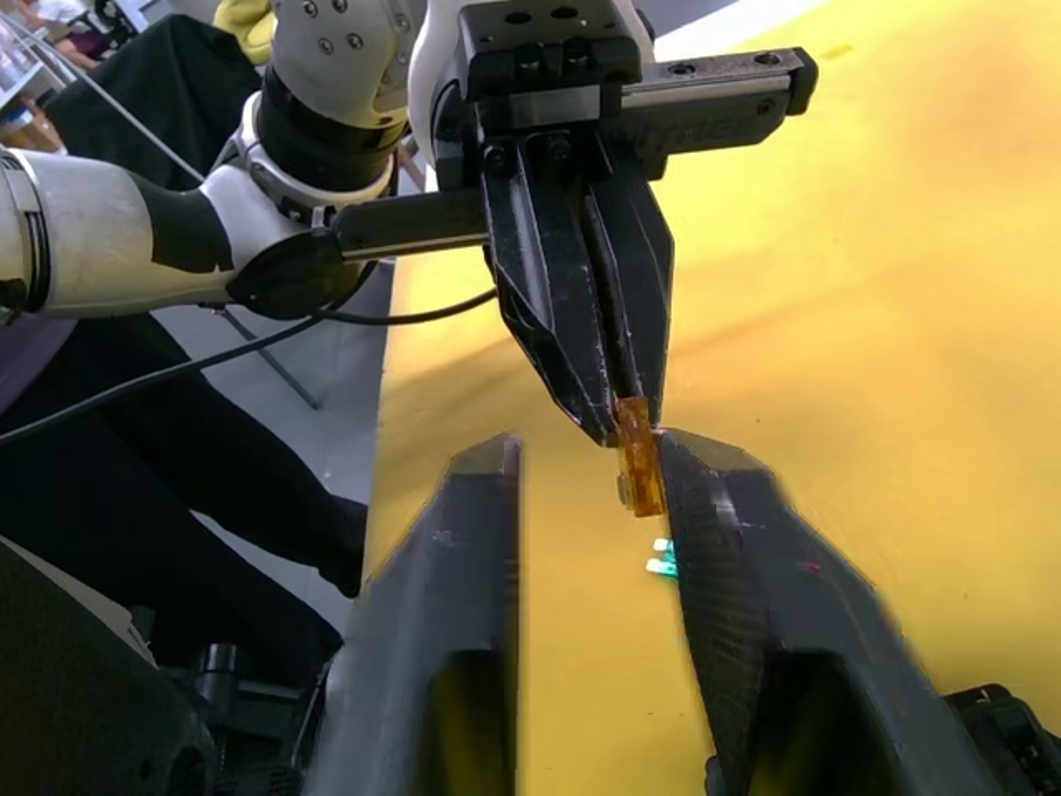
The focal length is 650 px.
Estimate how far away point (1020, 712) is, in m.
0.168
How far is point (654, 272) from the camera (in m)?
0.125
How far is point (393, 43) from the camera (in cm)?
23.1
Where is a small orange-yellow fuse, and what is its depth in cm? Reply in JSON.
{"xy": [635, 456], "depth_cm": 10.2}
